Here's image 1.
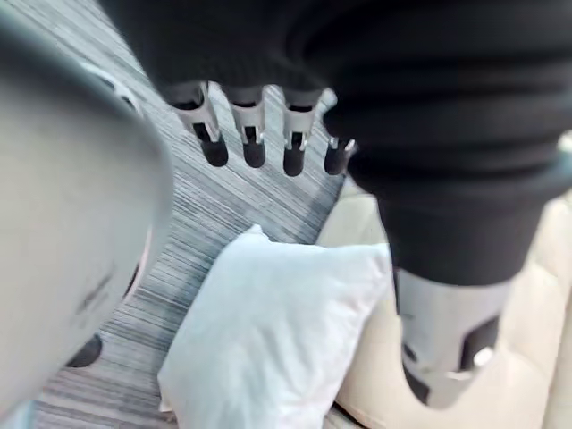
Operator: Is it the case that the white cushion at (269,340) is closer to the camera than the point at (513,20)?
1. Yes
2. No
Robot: 2
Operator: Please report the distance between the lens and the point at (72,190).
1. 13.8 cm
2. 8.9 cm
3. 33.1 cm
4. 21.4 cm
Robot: 2
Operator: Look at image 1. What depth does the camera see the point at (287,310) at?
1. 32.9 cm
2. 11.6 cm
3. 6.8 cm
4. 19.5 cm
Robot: 1
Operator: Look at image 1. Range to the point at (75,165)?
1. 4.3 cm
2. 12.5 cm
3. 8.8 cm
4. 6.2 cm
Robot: 3
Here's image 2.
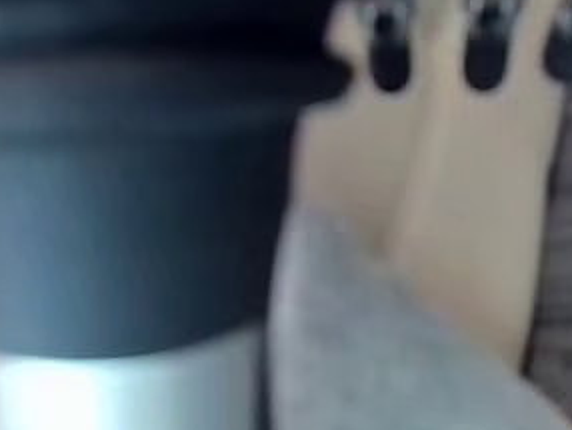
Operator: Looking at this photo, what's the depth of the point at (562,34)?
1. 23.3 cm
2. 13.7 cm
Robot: 2
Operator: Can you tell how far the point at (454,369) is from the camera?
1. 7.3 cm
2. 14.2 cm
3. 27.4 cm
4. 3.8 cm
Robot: 2
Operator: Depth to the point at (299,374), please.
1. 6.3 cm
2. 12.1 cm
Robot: 2
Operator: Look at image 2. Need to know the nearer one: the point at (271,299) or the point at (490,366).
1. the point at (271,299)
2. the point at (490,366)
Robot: 1
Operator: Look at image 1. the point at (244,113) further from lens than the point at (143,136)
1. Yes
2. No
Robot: 1
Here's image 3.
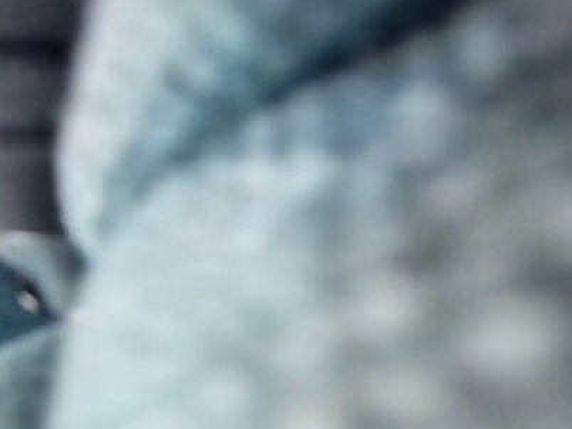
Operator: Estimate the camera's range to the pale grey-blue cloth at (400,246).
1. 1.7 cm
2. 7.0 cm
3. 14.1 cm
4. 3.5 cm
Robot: 2
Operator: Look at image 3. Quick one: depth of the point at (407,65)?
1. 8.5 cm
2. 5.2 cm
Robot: 1
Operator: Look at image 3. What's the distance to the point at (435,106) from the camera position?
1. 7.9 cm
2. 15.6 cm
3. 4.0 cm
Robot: 1
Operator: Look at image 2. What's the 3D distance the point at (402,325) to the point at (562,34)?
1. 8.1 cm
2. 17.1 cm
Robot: 1
